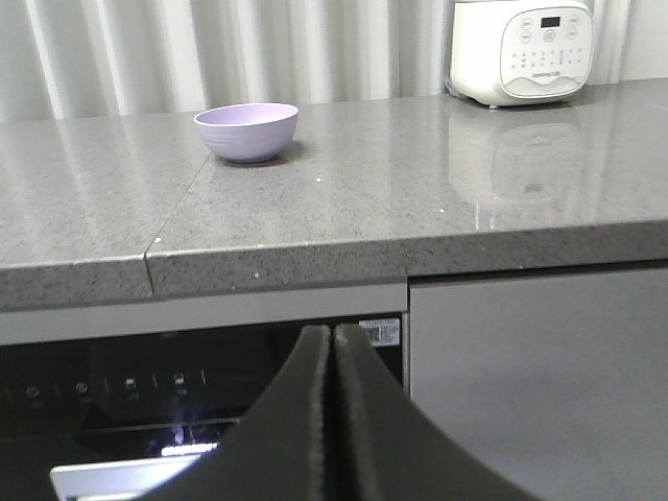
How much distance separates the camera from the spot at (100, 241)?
46.6 centimeters

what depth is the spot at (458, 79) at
91.2 centimeters

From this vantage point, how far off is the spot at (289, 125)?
64.0 centimeters

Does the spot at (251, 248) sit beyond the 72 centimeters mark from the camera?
no

